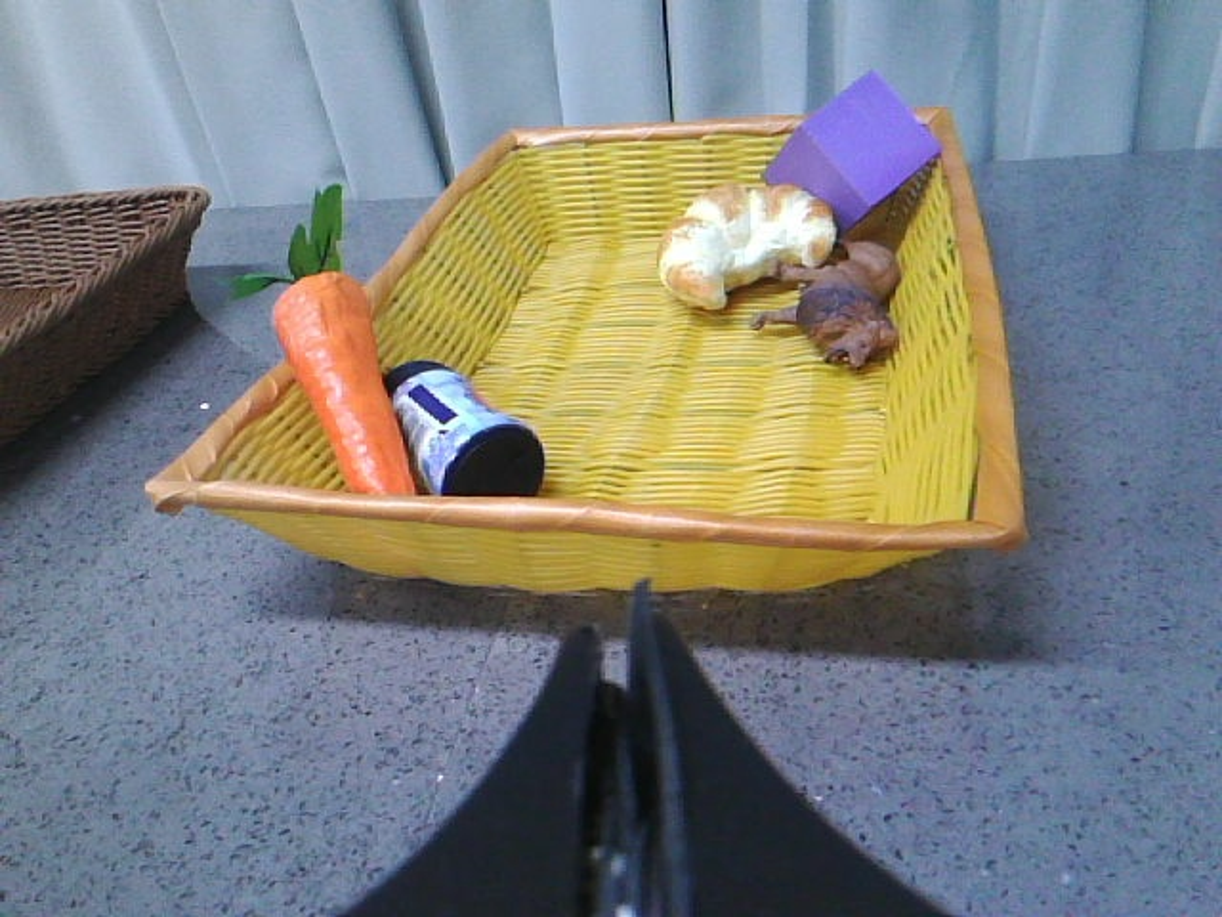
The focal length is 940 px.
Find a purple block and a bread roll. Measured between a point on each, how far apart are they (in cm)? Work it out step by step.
Purple block: at (863, 144), depth ≈ 50.4 cm
Bread roll: at (745, 239), depth ≈ 51.1 cm
Gap in the image plane ≈ 7.9 cm
Depth gap = 51.1 - 50.4 = 0.7 cm
Straight-line distance = √(gap in the image plane² + depth gap²) = √(7.9² + 0.7²) = 7.9 cm
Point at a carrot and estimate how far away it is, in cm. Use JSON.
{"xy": [346, 381], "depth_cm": 37.7}
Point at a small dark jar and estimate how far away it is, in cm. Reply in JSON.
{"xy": [464, 432], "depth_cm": 36.2}
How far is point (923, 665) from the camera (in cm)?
31.2
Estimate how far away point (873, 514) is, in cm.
36.7
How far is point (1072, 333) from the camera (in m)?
0.481
